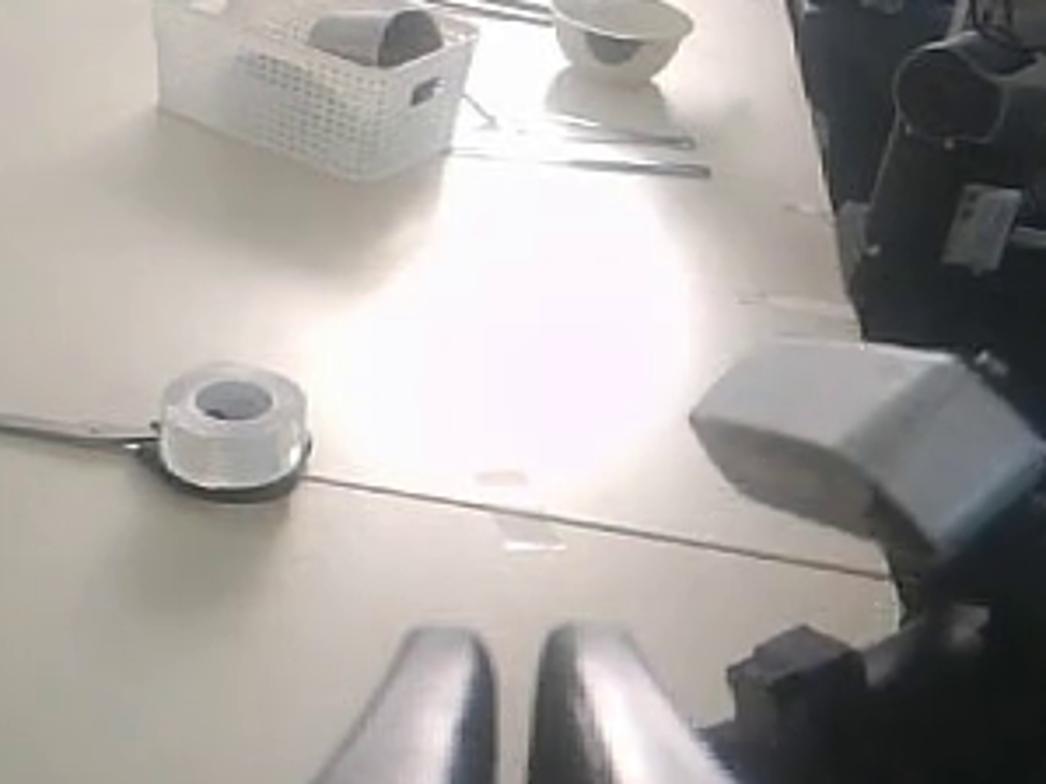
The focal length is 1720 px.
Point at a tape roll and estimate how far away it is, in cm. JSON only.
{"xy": [232, 425], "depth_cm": 77.8}
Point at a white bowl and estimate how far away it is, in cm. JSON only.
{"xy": [620, 33], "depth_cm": 130.0}
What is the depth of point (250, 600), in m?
0.72
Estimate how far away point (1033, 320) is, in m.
1.06
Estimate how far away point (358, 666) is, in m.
0.69
